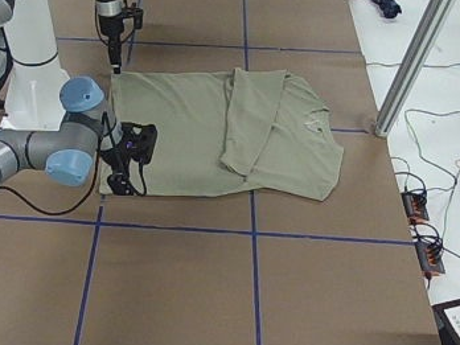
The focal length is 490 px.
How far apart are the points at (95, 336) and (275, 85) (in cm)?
100.2
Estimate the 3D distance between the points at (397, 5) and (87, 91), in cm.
171.2
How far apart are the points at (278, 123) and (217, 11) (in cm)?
66.0
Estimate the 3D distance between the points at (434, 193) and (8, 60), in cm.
127.7
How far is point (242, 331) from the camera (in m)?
1.08
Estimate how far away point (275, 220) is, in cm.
126.5
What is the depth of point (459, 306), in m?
1.17
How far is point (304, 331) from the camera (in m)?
1.08
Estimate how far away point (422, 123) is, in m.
1.63
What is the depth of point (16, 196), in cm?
129.3
